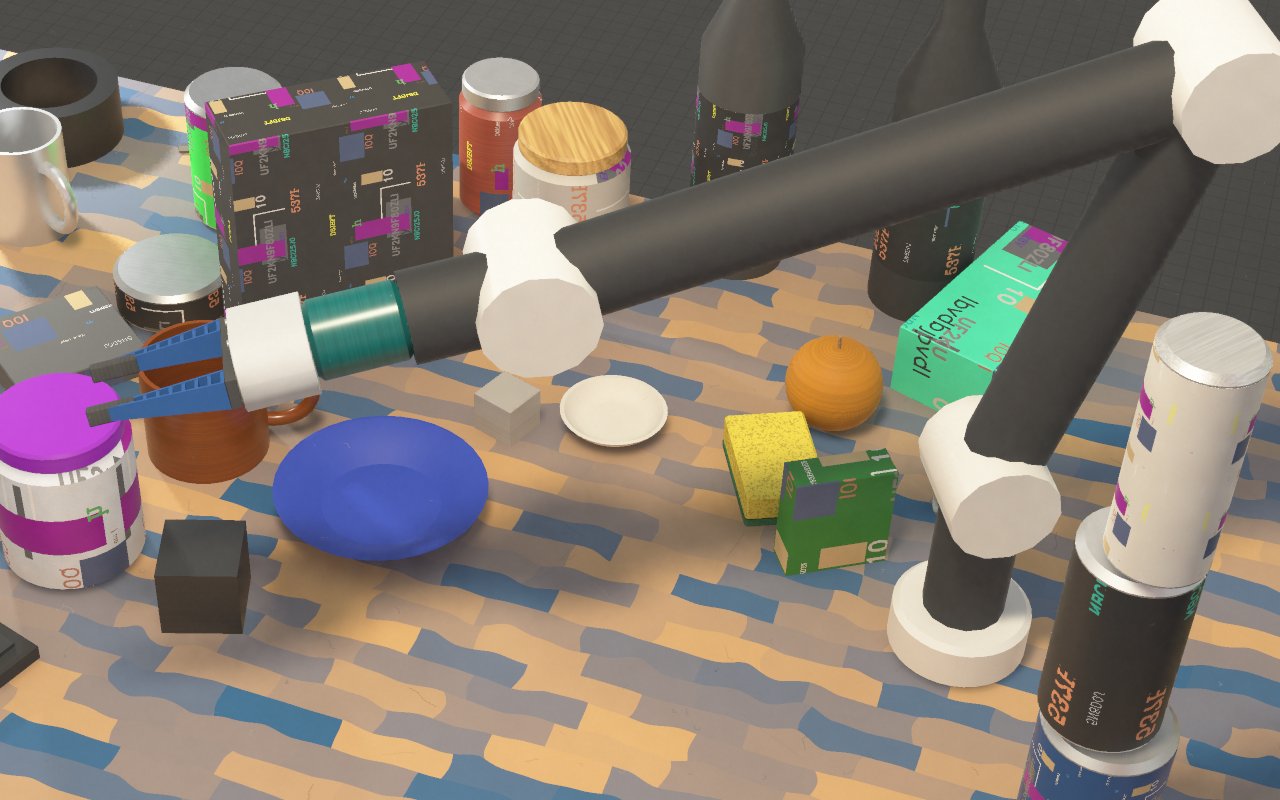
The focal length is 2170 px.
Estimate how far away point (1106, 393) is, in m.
1.584
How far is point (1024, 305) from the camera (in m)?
1.564
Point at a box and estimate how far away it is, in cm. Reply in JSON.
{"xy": [64, 338], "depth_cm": 153.6}
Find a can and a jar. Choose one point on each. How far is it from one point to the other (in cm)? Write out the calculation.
Can: at (169, 281), depth: about 157.4 cm
Jar: at (66, 484), depth: about 131.8 cm
Offset in the image plane: about 13.7 cm
Depth offset = 157.4 - 131.8 = 25.6 cm
Straight-line distance = sqrt(offset in the image plane^2 + depth offset^2) = sqrt(13.7^2 + 25.6^2) = 29.0 cm
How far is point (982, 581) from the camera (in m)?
1.316
